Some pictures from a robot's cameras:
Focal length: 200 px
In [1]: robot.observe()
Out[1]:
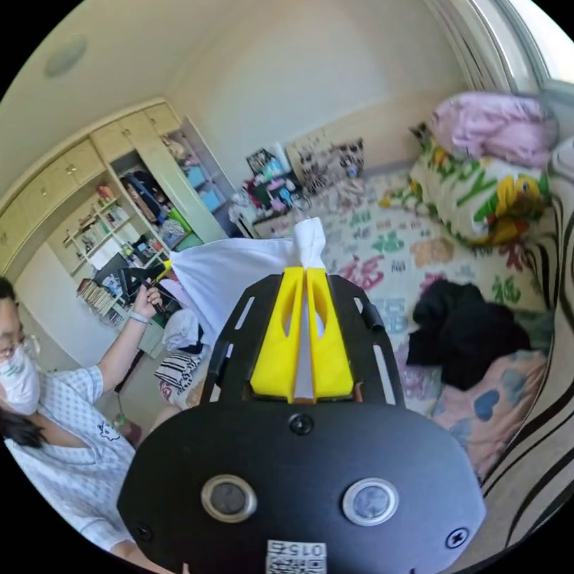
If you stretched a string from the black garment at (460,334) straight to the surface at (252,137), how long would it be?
approximately 285 cm
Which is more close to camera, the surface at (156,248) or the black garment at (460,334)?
the black garment at (460,334)
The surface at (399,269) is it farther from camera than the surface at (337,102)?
nope
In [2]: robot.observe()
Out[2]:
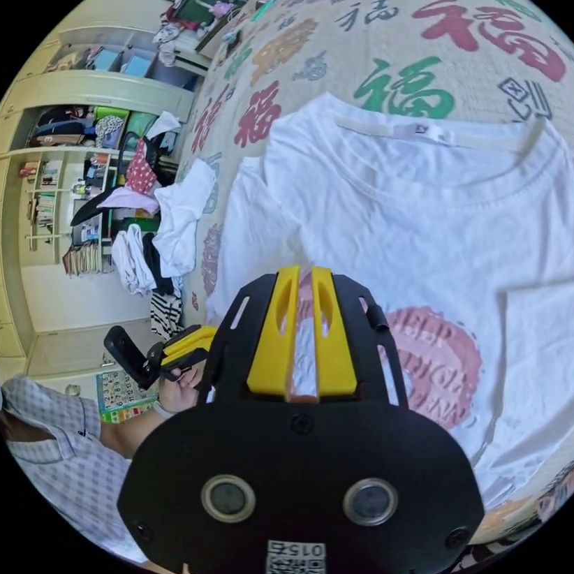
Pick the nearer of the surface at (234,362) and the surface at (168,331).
the surface at (234,362)
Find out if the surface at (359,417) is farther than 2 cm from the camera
yep
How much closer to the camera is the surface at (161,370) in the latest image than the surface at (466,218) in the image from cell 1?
33 cm
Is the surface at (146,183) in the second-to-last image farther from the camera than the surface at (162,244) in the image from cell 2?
yep
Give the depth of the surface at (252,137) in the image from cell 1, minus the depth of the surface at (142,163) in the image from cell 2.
134 cm
